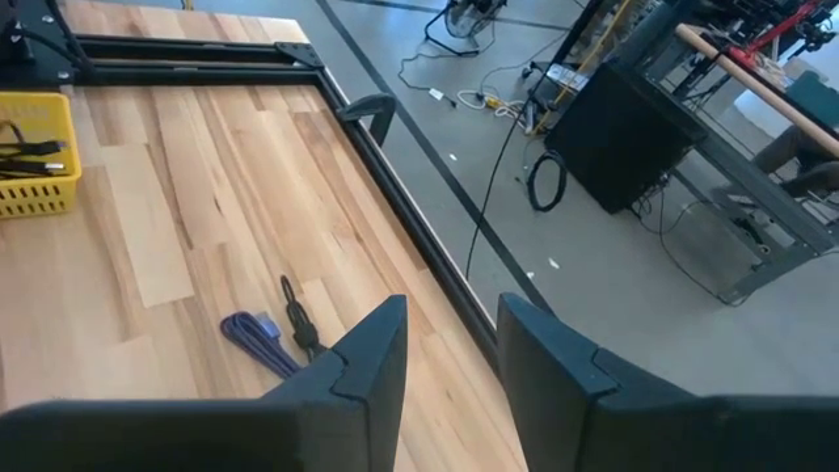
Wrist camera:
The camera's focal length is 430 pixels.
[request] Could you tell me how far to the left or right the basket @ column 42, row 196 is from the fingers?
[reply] Left by 33.2 centimetres.
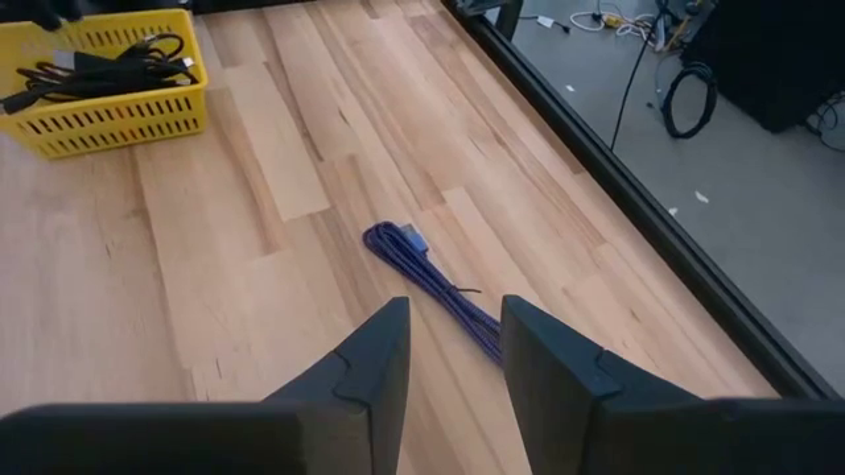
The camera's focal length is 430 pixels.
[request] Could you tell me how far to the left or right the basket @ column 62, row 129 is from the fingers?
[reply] Left by 28.4 centimetres.
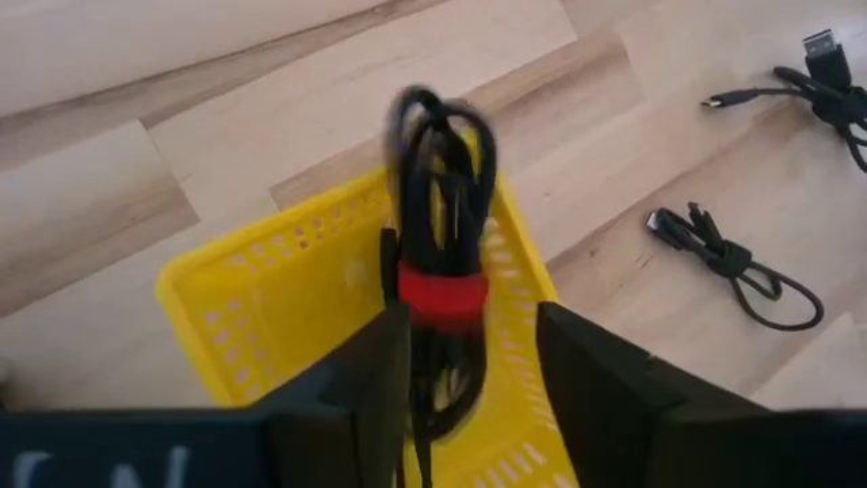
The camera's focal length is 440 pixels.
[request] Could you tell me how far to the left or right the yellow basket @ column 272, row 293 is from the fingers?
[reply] Left by 7.8 centimetres.
